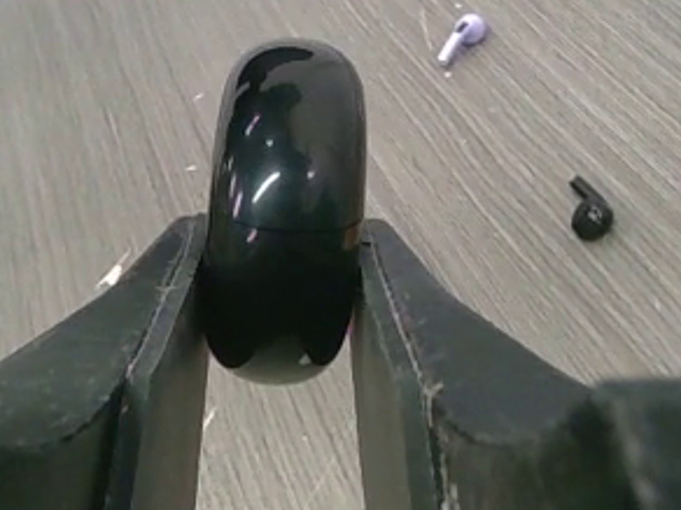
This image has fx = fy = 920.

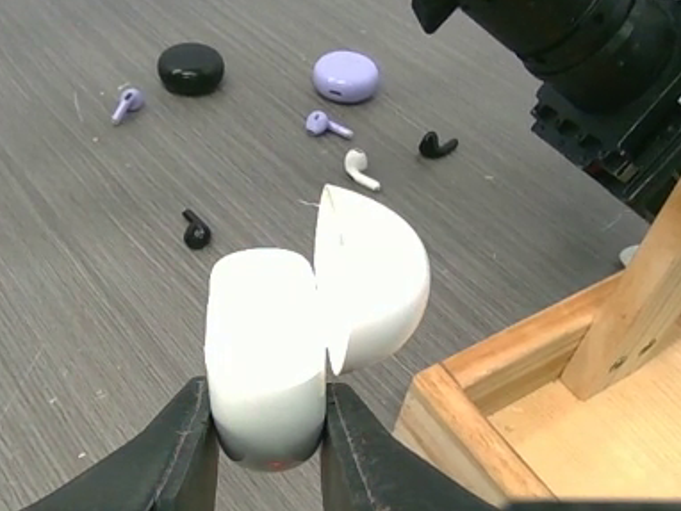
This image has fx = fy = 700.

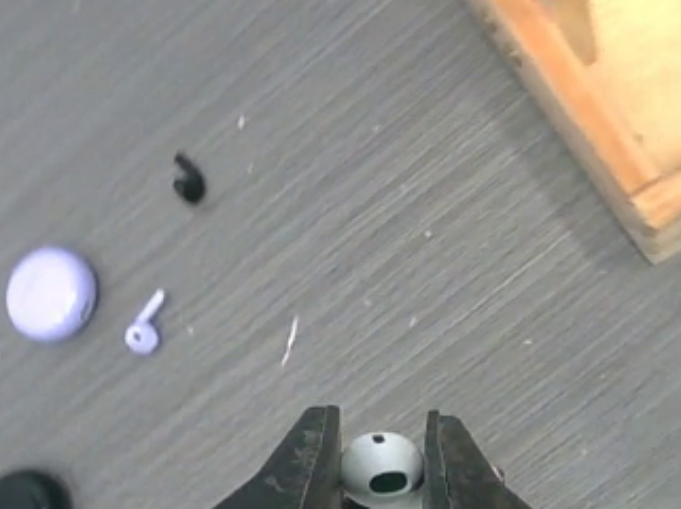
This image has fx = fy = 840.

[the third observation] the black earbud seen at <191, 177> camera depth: 43 centimetres
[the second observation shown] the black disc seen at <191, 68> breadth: 5 centimetres
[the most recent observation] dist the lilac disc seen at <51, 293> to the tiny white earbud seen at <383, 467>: 33 centimetres
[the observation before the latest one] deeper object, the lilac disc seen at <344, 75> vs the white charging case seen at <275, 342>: the lilac disc
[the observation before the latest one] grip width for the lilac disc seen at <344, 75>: 5 centimetres
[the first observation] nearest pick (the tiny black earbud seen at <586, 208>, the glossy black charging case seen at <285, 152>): the glossy black charging case
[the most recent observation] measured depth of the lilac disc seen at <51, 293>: 42 centimetres
